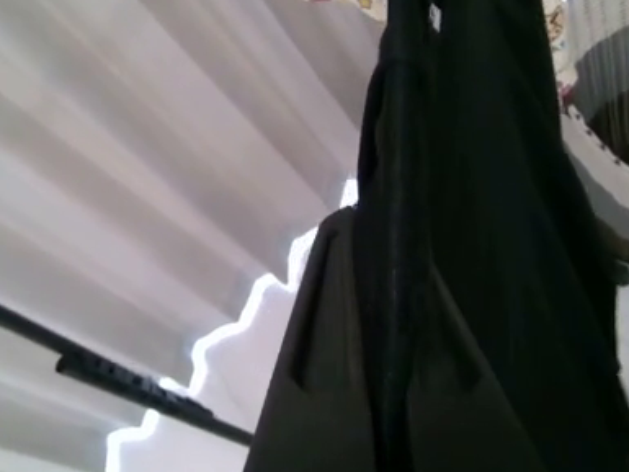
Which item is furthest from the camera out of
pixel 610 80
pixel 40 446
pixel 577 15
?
pixel 40 446

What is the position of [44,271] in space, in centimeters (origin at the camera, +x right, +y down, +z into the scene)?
(-62.5, 8.4, 123.4)

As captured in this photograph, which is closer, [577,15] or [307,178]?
[577,15]

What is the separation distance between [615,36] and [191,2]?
2.929ft

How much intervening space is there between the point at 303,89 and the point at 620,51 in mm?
734

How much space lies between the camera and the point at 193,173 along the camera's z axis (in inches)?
53.00

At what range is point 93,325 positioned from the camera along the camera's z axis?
1.36 meters

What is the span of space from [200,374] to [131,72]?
868mm

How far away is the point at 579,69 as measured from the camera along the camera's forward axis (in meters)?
1.08

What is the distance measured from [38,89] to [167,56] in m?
0.28

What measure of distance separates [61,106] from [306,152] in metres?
0.65

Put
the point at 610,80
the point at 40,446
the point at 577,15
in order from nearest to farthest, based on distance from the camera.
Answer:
the point at 577,15 < the point at 610,80 < the point at 40,446

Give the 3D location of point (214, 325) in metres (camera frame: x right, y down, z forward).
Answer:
(-0.295, 0.270, 1.597)

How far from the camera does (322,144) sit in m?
1.54

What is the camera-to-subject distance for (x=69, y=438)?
4.850 ft

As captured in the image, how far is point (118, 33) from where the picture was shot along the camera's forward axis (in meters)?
1.10

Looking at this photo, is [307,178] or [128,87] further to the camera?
[307,178]

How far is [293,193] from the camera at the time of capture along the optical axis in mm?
1538

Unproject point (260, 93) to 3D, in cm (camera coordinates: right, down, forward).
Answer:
(-13.4, -36.1, 135.6)

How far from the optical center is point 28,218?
3.824ft

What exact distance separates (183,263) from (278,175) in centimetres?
35.3

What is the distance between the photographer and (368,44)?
4.694ft

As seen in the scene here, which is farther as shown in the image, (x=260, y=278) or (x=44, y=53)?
(x=260, y=278)
